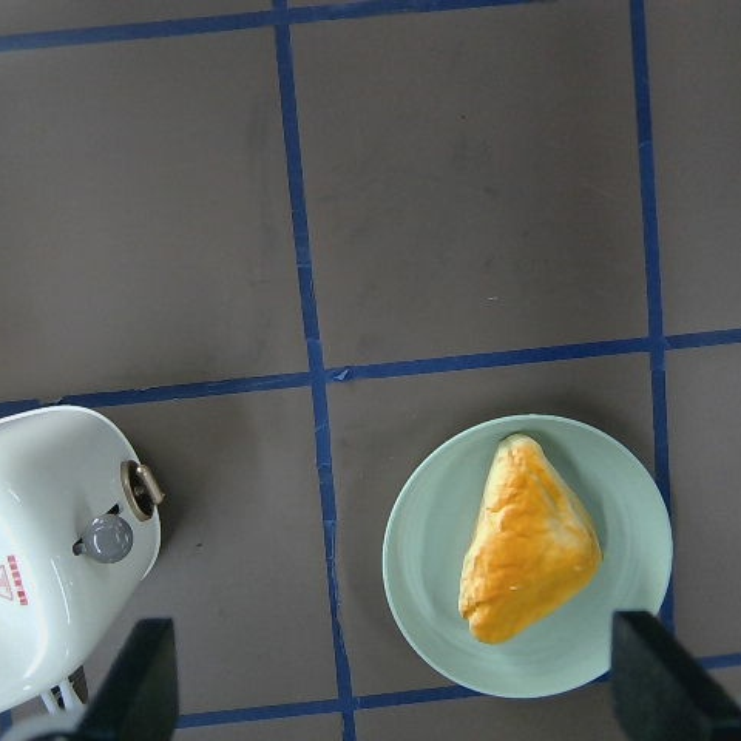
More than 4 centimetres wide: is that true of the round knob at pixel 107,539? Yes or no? no
